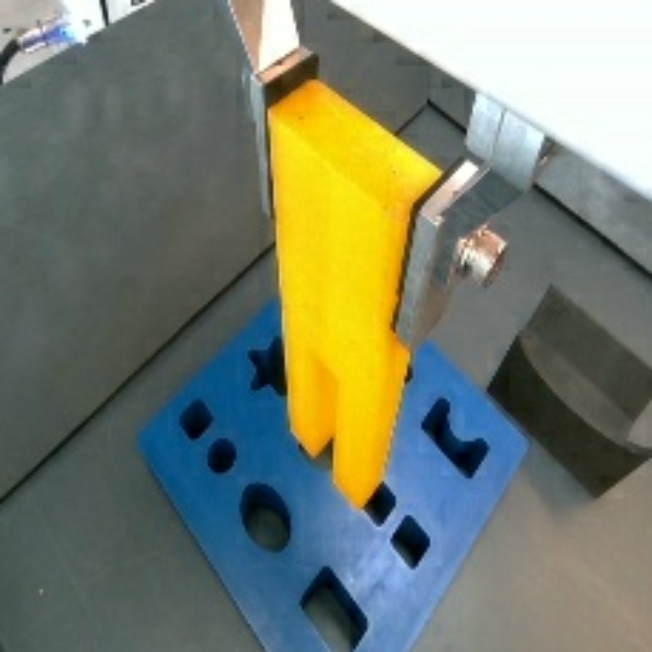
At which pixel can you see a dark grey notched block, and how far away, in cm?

column 582, row 391, 44 centimetres

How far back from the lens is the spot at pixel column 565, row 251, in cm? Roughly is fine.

53 centimetres.

